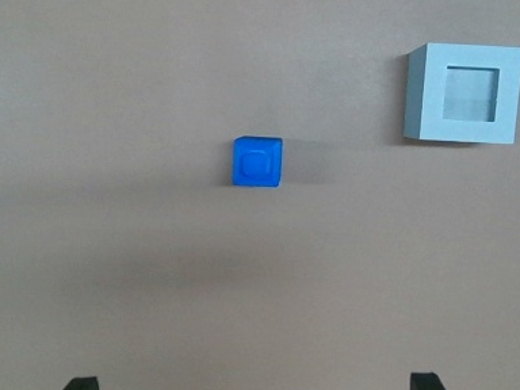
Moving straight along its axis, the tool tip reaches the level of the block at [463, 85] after 0.356 metres.
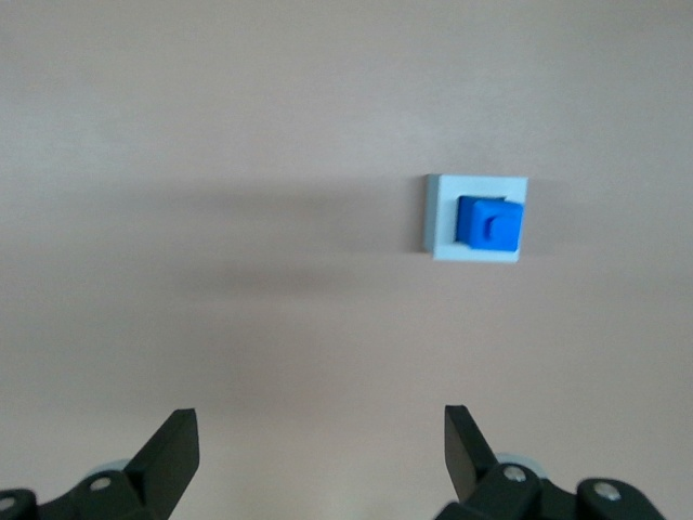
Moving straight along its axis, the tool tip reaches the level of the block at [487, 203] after 0.250 metres.
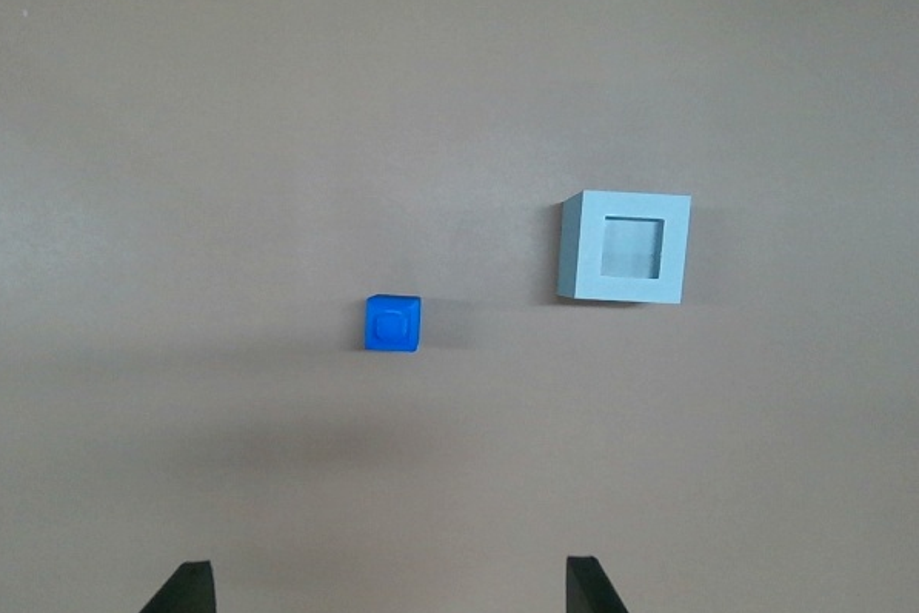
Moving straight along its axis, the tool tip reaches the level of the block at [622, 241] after 0.365 metres.
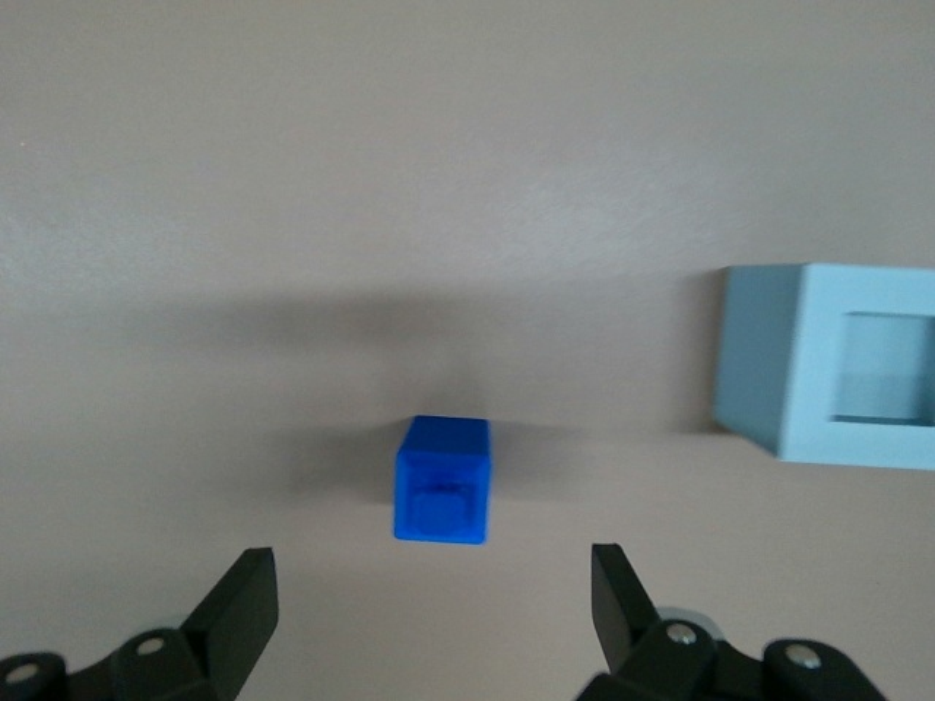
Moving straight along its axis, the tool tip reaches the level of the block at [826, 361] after 0.102 metres.
